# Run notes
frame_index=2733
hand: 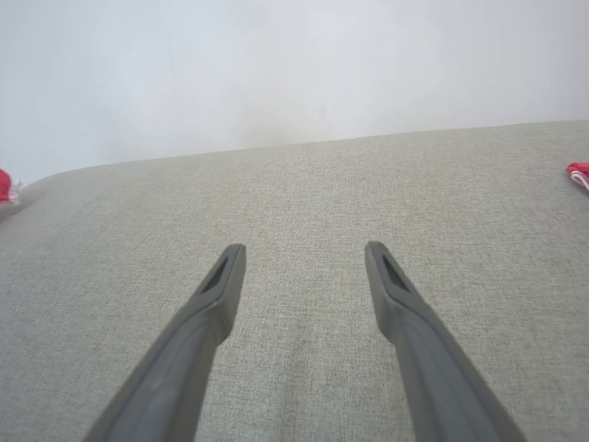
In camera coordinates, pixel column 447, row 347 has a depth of 0.064 m.
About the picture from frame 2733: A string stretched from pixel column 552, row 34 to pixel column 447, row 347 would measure 0.605 m.
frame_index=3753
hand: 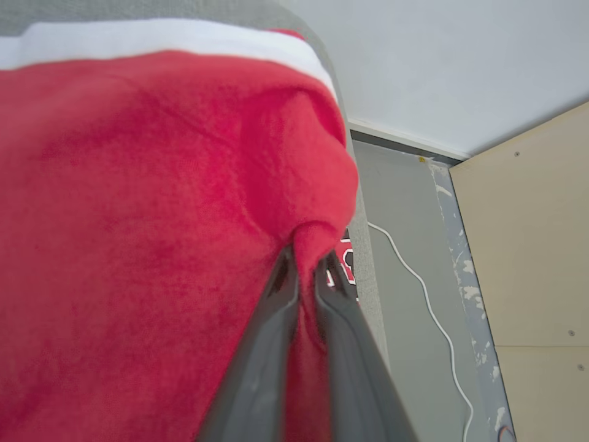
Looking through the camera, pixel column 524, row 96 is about 0.652 m away.
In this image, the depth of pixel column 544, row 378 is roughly 0.639 m.
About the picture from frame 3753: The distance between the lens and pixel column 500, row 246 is 0.813 m.
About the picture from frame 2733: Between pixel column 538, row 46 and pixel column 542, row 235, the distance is 0.435 m.
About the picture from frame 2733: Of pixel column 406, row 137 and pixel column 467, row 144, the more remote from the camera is pixel column 406, row 137.
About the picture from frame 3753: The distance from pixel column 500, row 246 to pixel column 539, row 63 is 0.471 m.
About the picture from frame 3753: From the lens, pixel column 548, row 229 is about 0.695 m away.
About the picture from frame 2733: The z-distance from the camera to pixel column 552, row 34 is 0.432 m.
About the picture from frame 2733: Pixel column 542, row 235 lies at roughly 0.191 m from the camera.
